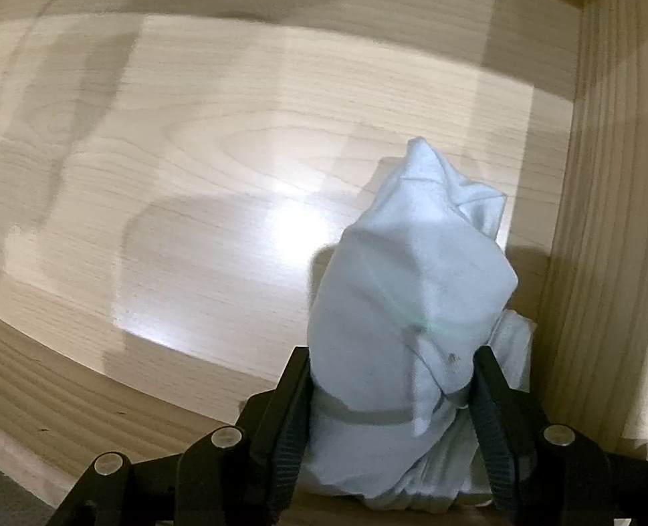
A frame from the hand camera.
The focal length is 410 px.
Roughly how far is the drawer floor near [194, 134] from the spot at pixel [502, 276] in the actual scene, in mm? Tell me briefly.
Answer:
approx 120mm
At what distance from the camera does the rolled pale blue underwear near [415, 281] appear, in mm? Tell me briefly.
Answer:
It's roughly 97mm from the lens.
farther from camera: the spot at pixel [502, 276] than the drawer floor near [194, 134]? Answer yes or no.
Answer:
no
What's the distance to the light wooden drawer near [629, 201] from the camera position, in mm? Tell me briefly.
Answer:
Estimated at 87mm.
Judge whether the spot at pixel [428, 407] lies more than 180mm away from the camera. Answer yes or no.
Answer:
no
Which is farther from the spot the photo was taken from, the spot at pixel [614, 162] or the spot at pixel [105, 345]? Tell me briefly.
Answer:
The spot at pixel [105, 345] is further.
please estimate depth for the spot at pixel [340, 442]
In mm, please. Tell me briefly.
Answer:
It's 100mm away.
